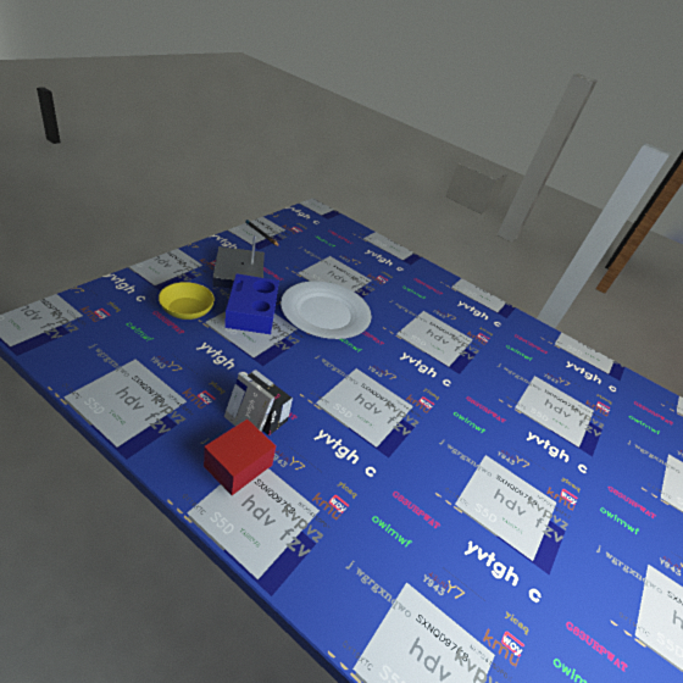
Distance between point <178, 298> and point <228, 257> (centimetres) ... 14.8 cm
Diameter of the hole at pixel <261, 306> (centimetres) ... 3.1 cm
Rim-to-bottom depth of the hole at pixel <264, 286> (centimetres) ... 2.2 cm
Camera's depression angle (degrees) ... 40 deg
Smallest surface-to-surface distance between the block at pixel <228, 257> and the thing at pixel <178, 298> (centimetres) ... 4.3 cm
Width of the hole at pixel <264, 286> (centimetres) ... 4.0 cm
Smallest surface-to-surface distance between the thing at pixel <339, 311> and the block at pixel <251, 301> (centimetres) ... 1.0 cm
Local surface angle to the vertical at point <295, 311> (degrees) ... 74 deg
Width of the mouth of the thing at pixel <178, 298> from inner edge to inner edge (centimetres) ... 8.7 cm
